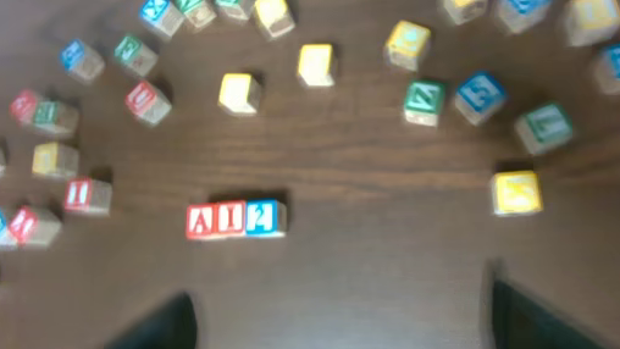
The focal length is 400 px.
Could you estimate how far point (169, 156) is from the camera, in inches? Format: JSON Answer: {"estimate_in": 17.5}
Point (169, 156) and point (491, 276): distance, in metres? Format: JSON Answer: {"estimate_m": 0.346}
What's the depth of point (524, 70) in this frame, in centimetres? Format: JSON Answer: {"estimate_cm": 35.8}
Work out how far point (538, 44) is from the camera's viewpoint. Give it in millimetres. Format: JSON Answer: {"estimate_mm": 360}
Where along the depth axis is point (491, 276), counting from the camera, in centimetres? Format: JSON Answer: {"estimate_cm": 32.7}
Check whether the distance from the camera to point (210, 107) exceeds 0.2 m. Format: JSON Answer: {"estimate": true}
